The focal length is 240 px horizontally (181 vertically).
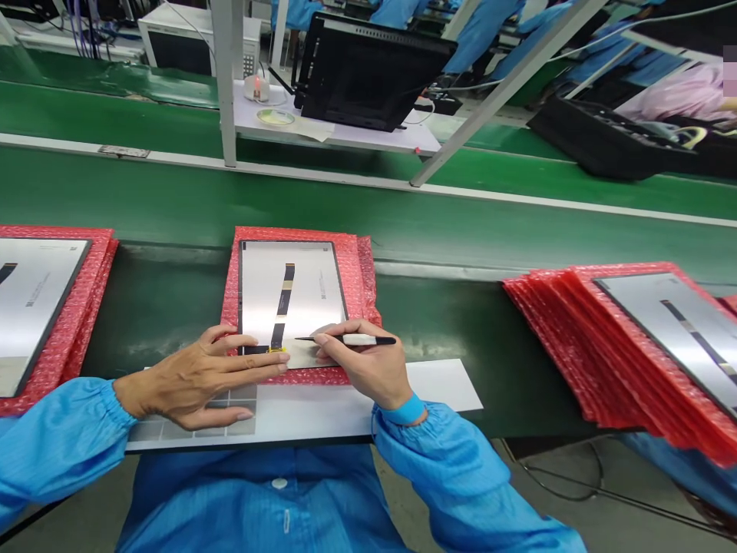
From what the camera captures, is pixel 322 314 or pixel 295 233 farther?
pixel 295 233

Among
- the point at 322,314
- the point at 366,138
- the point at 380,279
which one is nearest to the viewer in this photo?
the point at 322,314

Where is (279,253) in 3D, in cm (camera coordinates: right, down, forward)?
(-12.9, -4.5, 34.7)

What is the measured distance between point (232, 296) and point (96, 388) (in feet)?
0.623

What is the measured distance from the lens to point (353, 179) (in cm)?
61.9

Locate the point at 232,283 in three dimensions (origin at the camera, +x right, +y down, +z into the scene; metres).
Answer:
(-0.182, 0.015, 0.301)

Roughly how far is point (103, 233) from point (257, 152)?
65.4cm

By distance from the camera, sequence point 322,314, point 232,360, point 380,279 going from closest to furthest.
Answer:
point 232,360
point 322,314
point 380,279

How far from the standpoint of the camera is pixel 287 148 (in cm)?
73.4

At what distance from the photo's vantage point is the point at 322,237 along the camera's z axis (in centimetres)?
39.6

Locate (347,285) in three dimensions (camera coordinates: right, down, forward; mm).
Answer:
(-31, 17, 378)

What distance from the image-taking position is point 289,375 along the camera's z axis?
0.290m

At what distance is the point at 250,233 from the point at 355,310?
0.221m

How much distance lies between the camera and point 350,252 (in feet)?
1.335

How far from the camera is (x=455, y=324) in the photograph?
1.760 ft

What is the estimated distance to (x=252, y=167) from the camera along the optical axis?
1.669 feet

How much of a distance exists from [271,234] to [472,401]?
1.438 ft

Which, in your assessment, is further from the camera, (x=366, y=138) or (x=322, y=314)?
(x=366, y=138)

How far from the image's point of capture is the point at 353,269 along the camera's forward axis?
396mm

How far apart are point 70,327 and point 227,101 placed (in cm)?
51.6

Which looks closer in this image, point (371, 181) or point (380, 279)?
point (380, 279)

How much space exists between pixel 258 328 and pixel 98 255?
25.3 cm

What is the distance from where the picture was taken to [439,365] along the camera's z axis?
0.440 meters
